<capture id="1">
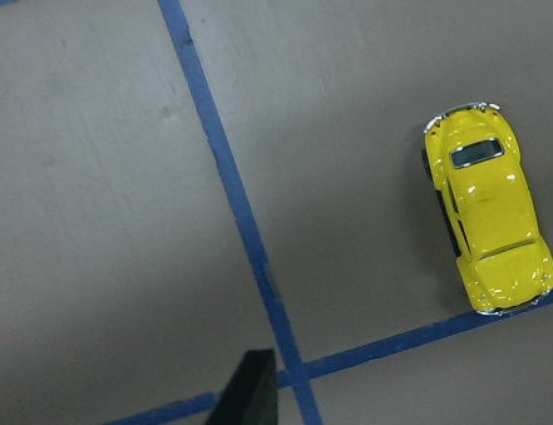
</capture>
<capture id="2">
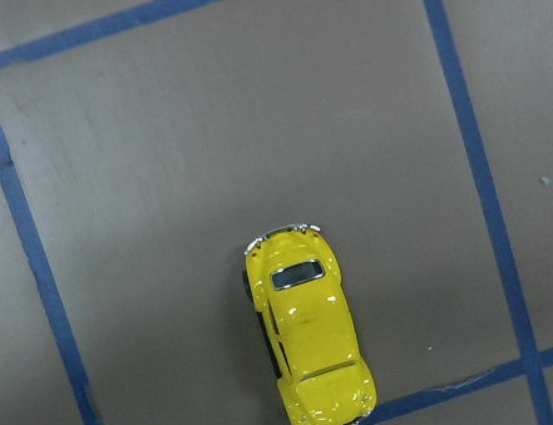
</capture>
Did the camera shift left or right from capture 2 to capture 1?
Left
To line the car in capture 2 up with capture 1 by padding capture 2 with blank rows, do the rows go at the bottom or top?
Bottom
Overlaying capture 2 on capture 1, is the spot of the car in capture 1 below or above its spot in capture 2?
Above
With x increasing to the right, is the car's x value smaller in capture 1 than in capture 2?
No
